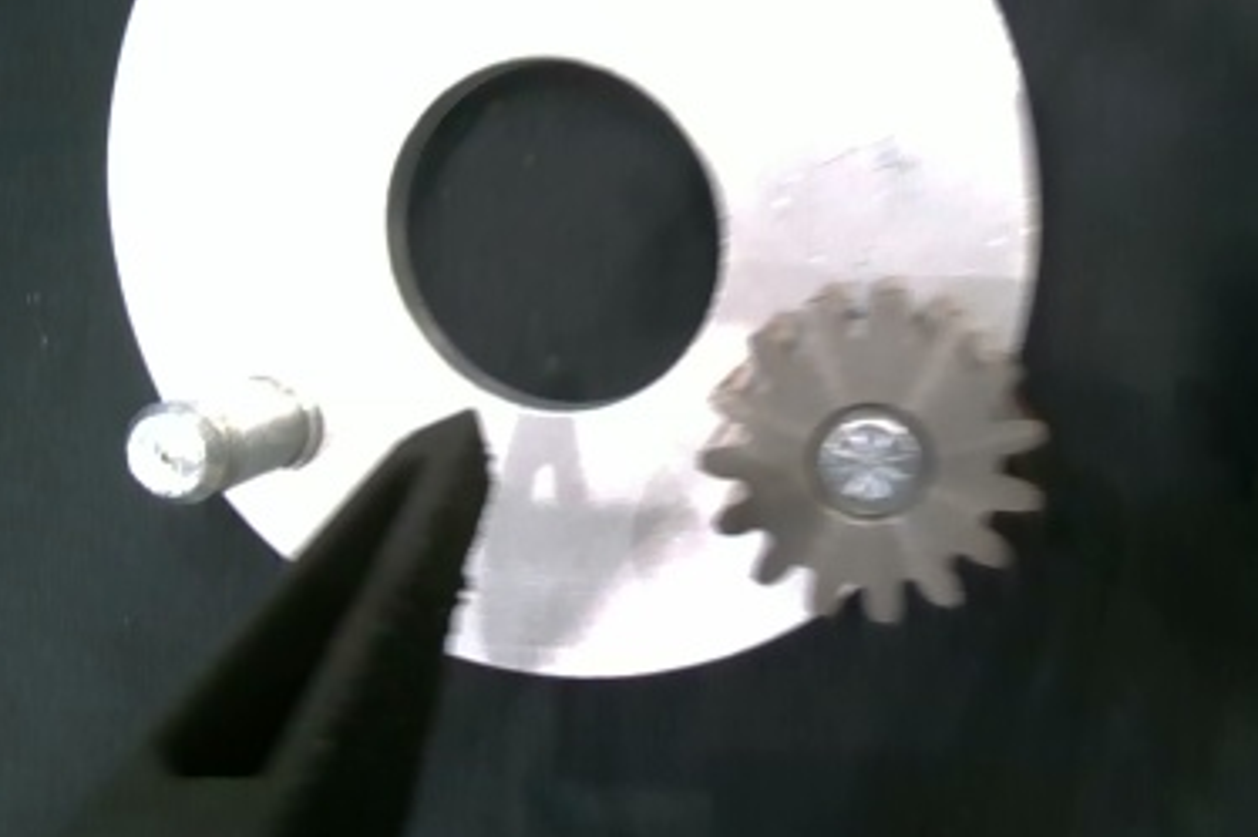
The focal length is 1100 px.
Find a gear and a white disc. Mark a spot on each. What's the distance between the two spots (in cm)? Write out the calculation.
Gear: pixel (876, 428), depth ≈ 13.2 cm
White disc: pixel (785, 5), depth ≈ 14.9 cm
Offset across the image ≈ 6.0 cm
Depth offset = 14.9 - 13.2 = 1.7 cm
Straight-line distance = sqrt(offset across the image^2 + depth offset^2) = sqrt(6.0^2 + 1.7^2) = 6.2 cm
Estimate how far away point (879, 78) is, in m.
0.15
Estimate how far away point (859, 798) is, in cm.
18.6
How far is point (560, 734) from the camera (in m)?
0.19
